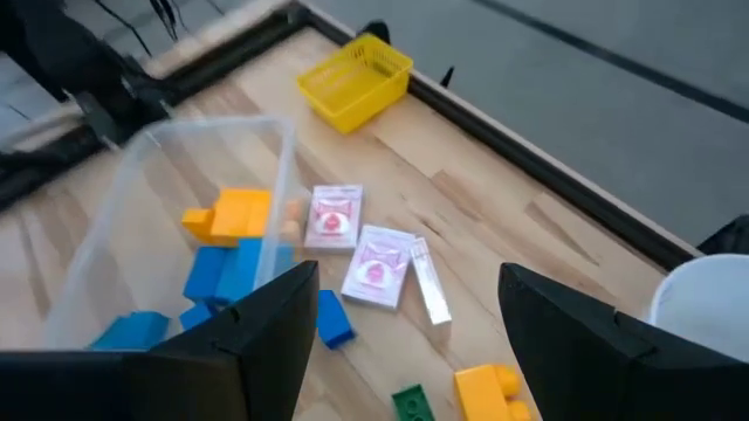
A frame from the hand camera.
A bar sliding in from the left side of the image would reach which one last, the green brick @ x=414, y=402 or the blue brick @ x=204, y=276?
=> the green brick
If the blue brick @ x=204, y=276 were dragged vertically to the bottom of the photo, would the bottom-right quarter contain it?
=> no
